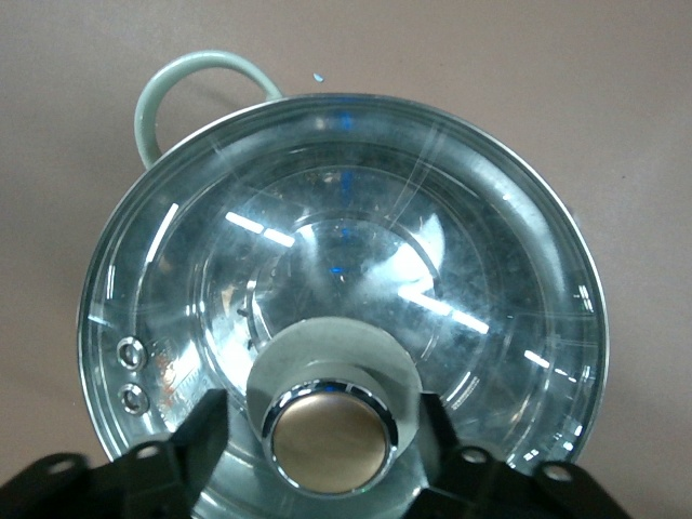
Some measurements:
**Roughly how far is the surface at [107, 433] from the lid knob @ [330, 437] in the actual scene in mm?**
Roughly 127 mm.

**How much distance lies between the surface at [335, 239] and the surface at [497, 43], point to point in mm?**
Roughly 182 mm.

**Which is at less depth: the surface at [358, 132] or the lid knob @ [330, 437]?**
The lid knob @ [330, 437].

